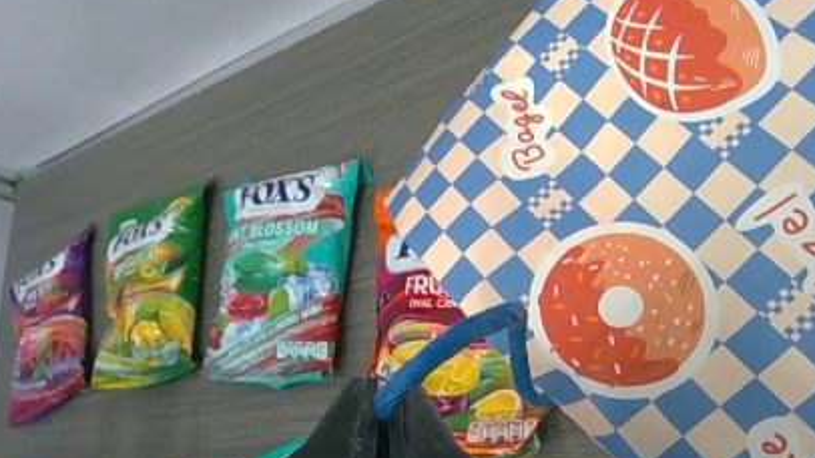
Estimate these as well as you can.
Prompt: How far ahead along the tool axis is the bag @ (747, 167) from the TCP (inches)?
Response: approx. 3.0 inches

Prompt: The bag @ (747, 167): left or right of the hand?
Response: right

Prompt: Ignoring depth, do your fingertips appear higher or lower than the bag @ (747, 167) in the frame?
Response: lower

